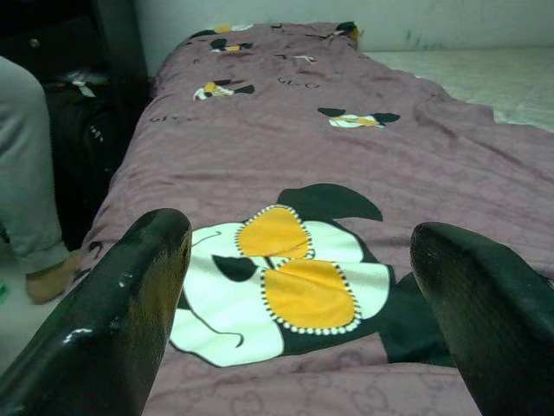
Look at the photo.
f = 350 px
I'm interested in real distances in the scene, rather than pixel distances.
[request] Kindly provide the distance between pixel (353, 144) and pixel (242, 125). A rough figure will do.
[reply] About 195 mm.
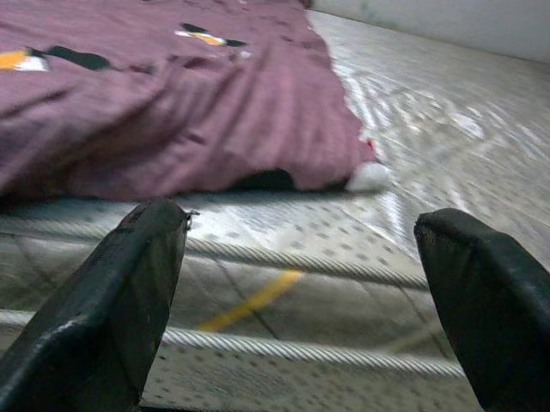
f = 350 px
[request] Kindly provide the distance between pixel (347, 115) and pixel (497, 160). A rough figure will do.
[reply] About 253 mm.
